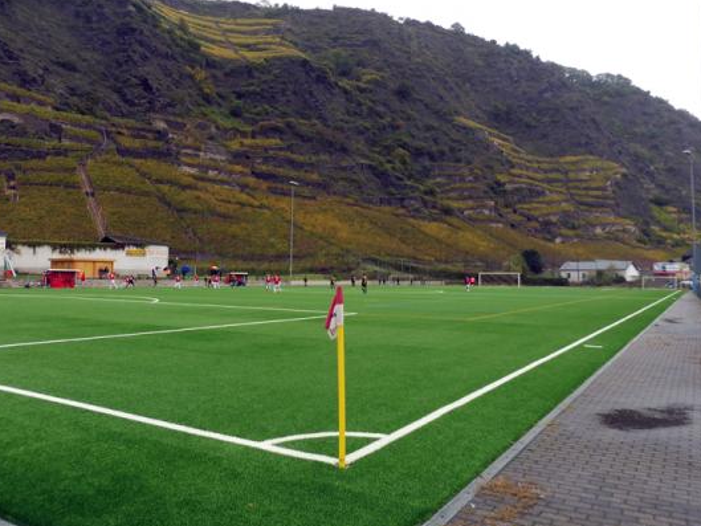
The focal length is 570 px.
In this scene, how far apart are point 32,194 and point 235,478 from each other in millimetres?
81986

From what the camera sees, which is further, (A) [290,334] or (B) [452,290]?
(B) [452,290]

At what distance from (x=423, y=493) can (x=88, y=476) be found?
2.93 metres

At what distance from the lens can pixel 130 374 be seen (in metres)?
9.87

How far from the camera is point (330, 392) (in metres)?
8.66

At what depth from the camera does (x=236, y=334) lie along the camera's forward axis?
15.9 m

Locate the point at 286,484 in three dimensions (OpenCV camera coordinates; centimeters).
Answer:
(-55, 191, 498)

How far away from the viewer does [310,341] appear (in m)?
14.7

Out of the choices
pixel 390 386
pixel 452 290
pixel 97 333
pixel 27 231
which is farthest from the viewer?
pixel 27 231

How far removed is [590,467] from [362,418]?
271 centimetres

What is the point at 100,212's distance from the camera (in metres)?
77.6

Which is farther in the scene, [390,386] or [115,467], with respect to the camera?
[390,386]

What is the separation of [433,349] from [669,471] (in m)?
8.19

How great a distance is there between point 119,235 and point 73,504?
249 ft

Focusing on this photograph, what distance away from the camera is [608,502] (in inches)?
188

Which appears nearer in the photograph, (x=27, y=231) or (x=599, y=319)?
(x=599, y=319)

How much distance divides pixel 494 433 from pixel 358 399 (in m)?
2.21

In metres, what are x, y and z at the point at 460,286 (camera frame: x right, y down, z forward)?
(14.04, 3.05, 72.73)

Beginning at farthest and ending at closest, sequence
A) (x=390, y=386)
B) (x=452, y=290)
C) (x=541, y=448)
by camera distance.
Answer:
(x=452, y=290) > (x=390, y=386) > (x=541, y=448)

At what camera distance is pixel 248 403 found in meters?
7.91

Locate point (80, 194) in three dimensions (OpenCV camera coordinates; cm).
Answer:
(-3690, -941, 7878)

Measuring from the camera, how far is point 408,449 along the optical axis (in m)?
5.96
